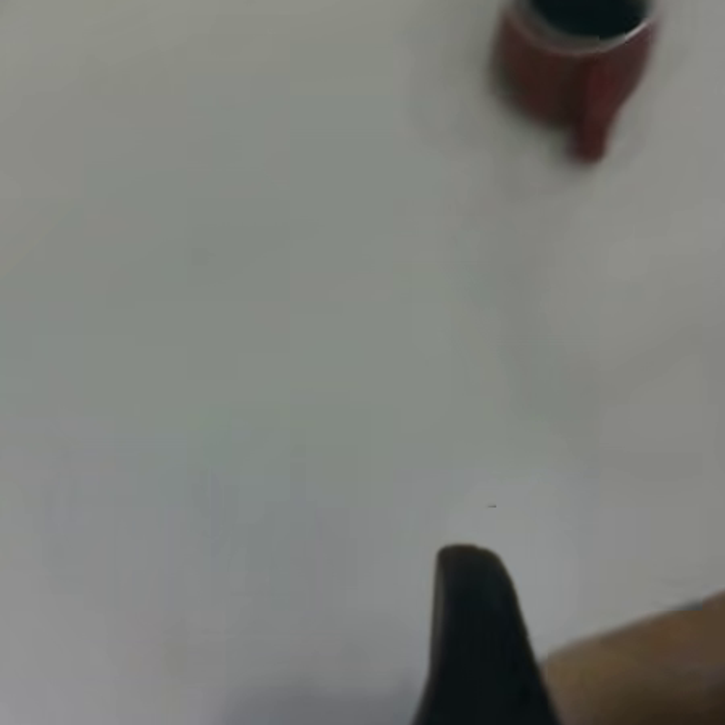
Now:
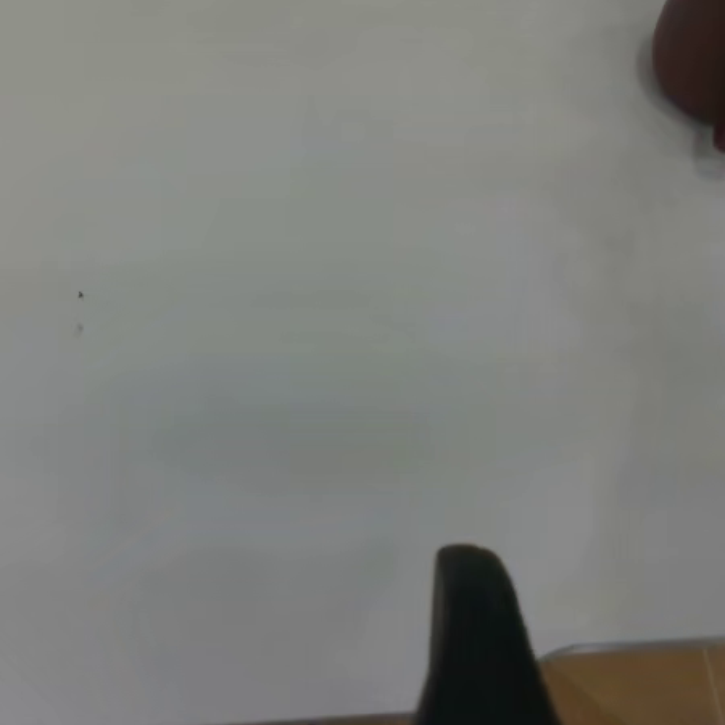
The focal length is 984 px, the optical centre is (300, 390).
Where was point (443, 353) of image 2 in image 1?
[382, 428]
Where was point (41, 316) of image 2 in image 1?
[28, 498]
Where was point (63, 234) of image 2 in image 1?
[19, 413]
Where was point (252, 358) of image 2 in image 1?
[221, 482]
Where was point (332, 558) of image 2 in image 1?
[343, 640]
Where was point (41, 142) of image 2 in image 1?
out of view
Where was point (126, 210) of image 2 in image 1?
[66, 373]
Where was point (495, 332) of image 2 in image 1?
[420, 395]
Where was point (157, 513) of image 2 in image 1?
[187, 646]
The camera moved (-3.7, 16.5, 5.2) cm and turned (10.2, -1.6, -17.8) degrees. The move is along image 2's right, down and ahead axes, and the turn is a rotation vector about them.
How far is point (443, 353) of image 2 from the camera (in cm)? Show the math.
Match in image 1: (382, 428)
Lens distortion: small
With the camera's turn undone = (382, 428) rotated by (-10.2, 1.6, 17.8) degrees = (368, 633)
Shift in y = 633 - 353 = 280 px
Pixels from centre = 633 - 390 = 243 px
Depth = (focal length * move down - pixels from centre * move ahead) / shift = (984 * 16.5 - 243 * 5.2) / 280 = (16236 - 1263.6) / 280 = 14972.4 / 280 = 53.5 cm
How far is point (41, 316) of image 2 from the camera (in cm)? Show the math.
Match in image 1: (28, 498)
Lens distortion: small
With the camera's turn undone = (28, 498) rotated by (-10.2, 1.6, 17.8) degrees = (2, 589)
Shift in y = 589 - 316 = 273 px
Pixels from centre = 589 - 390 = 199 px
Depth = (focal length * move down - pixels from centre * move ahead) / shift = (984 * 16.5 - 199 * 5.2) / 273 = (16236 - 1034.8) / 273 = 15201.2 / 273 = 55.7 cm
